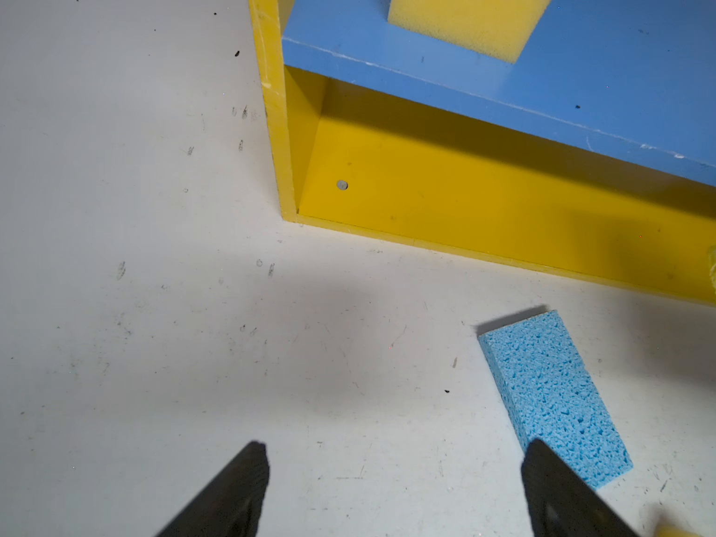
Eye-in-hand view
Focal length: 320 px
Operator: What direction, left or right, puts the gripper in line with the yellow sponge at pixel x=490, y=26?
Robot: Right.
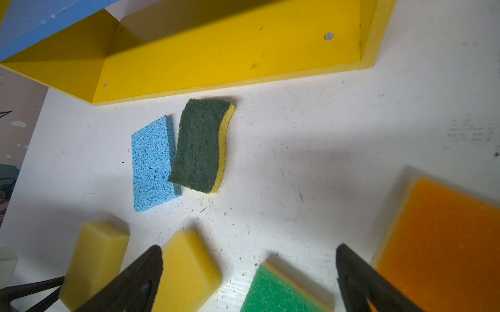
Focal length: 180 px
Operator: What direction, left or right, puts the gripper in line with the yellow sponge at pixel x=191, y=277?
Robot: Left.
